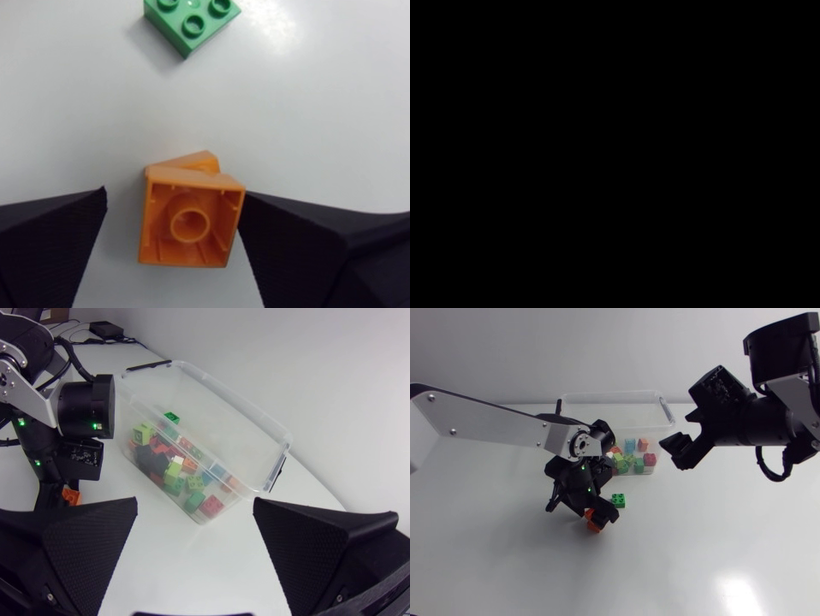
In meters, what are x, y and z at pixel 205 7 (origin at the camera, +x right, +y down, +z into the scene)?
(0.002, -0.062, 0.095)

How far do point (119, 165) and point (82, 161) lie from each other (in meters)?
0.02

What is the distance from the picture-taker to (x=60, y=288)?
6.6cm

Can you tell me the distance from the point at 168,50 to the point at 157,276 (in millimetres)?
121

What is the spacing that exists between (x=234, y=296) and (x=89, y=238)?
104mm

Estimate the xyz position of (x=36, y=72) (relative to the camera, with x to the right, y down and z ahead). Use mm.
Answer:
(-82, -39, 99)

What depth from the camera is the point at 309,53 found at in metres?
0.13

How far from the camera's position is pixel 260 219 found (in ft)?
0.27

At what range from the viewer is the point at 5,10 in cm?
8.7

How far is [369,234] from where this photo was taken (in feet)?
0.14

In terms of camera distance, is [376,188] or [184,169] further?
[376,188]

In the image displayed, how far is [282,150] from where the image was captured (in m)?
0.13

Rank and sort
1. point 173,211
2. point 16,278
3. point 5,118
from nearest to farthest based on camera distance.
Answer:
point 16,278, point 173,211, point 5,118

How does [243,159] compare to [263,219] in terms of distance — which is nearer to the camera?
[263,219]

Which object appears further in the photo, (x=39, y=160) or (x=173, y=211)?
(x=39, y=160)

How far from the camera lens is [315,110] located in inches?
5.28

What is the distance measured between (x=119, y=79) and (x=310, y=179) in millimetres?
119

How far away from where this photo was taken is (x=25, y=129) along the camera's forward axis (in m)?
0.10

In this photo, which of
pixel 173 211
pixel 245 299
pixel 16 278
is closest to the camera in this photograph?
pixel 16 278

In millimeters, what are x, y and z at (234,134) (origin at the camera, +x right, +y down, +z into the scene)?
(15, -10, 126)

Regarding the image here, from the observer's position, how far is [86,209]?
85 mm

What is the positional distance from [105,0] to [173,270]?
5.87 inches

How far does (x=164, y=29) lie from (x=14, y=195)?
116 mm
